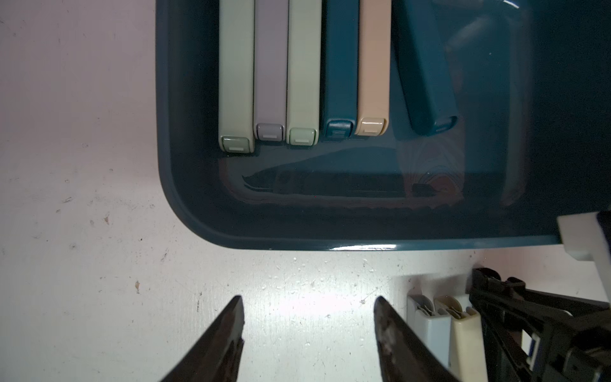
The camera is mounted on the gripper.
The distance from the camera to the point at <253, 347> is 21 cm.
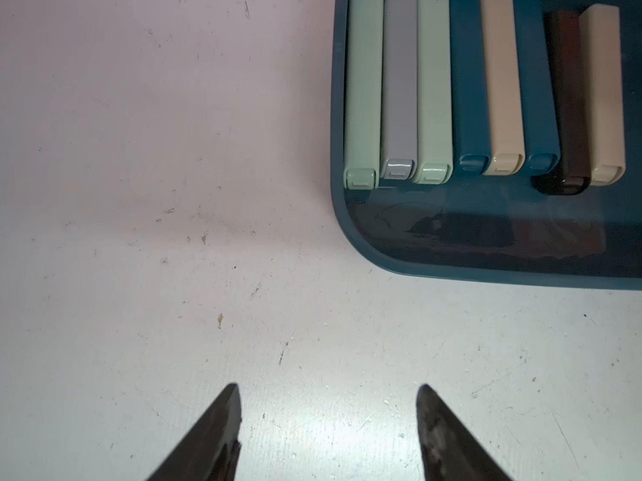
The distance from the camera to the point at <16, 473> is 21 cm.
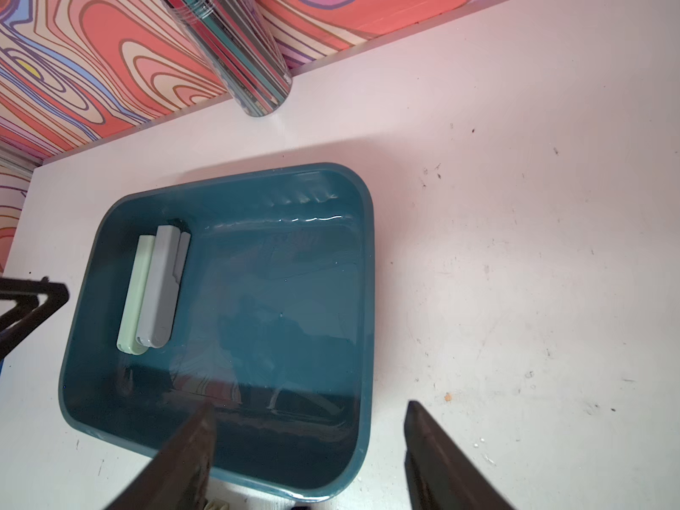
The distance from the camera to the point at <578, 379> is 23 cm.
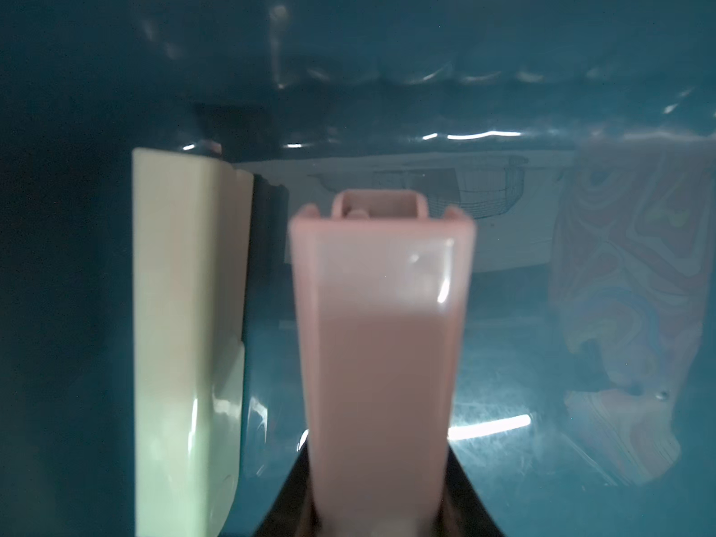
The distance from the camera to the point at <463, 501> is 6 cm.
